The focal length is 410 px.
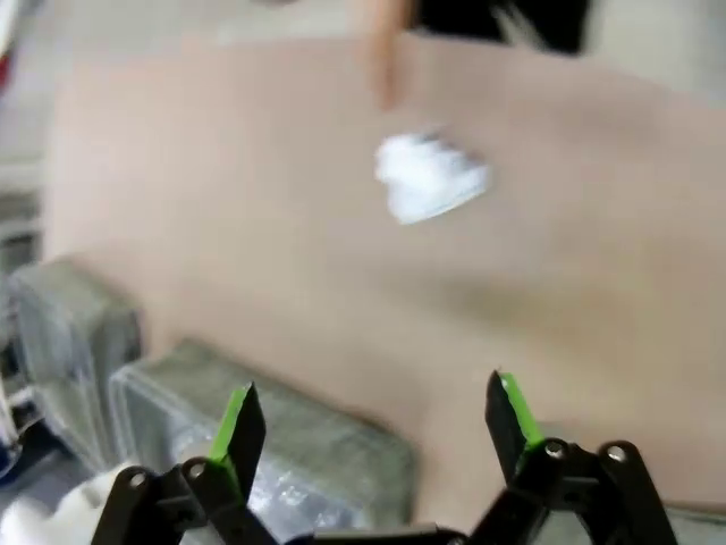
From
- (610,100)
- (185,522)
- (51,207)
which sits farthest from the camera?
(51,207)

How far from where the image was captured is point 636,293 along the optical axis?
21.3cm

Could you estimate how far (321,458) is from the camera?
275 millimetres

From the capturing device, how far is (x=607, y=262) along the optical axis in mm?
220

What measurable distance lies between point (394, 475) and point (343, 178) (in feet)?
0.726

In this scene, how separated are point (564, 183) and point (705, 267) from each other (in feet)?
0.347

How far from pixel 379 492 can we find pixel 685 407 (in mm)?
219

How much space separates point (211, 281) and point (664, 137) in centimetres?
38.2

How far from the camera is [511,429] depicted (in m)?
0.110

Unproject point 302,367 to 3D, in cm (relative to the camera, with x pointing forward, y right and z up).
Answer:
(34.3, -4.9, -7.2)

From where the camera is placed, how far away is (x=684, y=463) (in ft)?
0.682

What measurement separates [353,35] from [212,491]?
296 mm

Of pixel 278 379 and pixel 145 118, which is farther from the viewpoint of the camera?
pixel 145 118

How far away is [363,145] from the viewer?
282 mm

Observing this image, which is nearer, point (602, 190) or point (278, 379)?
point (602, 190)

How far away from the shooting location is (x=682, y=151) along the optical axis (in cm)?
18.3

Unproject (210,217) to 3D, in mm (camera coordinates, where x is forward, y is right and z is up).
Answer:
(365, -139, 60)

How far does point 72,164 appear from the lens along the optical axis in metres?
0.500

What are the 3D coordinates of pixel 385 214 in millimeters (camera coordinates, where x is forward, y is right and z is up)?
(284, 17, 47)

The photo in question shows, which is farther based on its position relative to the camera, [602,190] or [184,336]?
[184,336]

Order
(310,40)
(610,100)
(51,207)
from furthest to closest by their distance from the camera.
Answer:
(51,207), (310,40), (610,100)

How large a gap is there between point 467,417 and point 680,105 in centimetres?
25.4

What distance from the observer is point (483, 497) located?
0.285 meters
